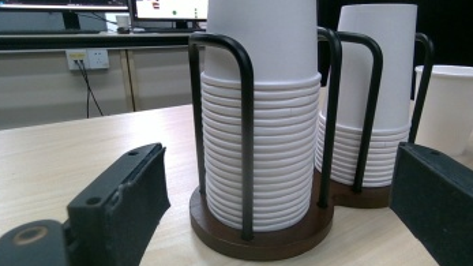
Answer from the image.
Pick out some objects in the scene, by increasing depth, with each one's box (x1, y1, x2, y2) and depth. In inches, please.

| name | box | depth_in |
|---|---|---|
| white paper cup | [200, 71, 322, 91] | 6.2 |
| white paper cup | [202, 112, 315, 136] | 6.5 |
| white paper cup | [202, 83, 319, 102] | 6.6 |
| white paper cup | [204, 132, 312, 154] | 7.0 |
| white paper cup | [203, 120, 315, 146] | 7.0 |
| white paper cup | [202, 108, 311, 128] | 7.1 |
| white paper cup | [204, 160, 311, 186] | 7.1 |
| white paper cup | [215, 177, 312, 210] | 7.1 |
| white paper cup | [207, 179, 309, 217] | 7.2 |
| white paper cup | [337, 4, 417, 130] | 8.0 |
| white paper cup | [318, 110, 412, 141] | 9.0 |
| white paper cup | [316, 149, 395, 172] | 9.1 |
| white paper cup | [316, 162, 391, 187] | 9.5 |
| white power outlet | [65, 49, 89, 70] | 50.9 |
| white power outlet | [86, 49, 109, 70] | 53.4 |

